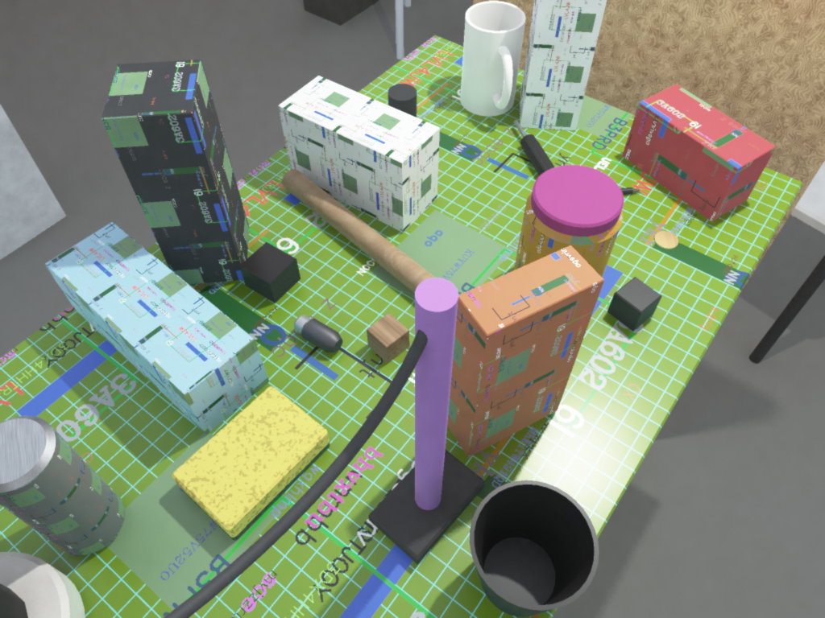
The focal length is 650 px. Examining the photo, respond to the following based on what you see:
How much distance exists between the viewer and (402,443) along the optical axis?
0.561 meters

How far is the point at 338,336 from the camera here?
0.607 meters

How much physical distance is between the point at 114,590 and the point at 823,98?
3.004 ft

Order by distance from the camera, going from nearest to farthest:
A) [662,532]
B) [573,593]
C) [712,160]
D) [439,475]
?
[573,593], [439,475], [712,160], [662,532]

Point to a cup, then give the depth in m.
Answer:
[532,548], 0.503 m

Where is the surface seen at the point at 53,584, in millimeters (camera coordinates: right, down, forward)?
(-251, 193, 459)

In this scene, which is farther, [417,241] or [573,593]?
[417,241]

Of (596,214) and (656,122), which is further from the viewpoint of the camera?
(656,122)

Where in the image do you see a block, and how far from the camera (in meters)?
[270, 272], 0.636 meters

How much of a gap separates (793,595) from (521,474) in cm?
109.8

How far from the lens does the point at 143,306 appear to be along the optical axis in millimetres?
564

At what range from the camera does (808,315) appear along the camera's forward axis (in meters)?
1.720

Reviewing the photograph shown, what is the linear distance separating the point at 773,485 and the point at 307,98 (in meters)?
1.322

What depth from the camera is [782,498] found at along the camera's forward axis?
142.1 cm

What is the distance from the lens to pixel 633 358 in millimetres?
613

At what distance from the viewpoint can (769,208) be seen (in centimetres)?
73.3

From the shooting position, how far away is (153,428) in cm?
57.0

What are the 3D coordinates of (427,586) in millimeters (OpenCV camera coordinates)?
(11, 208, 491)

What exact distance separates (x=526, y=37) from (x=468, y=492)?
2.455 ft
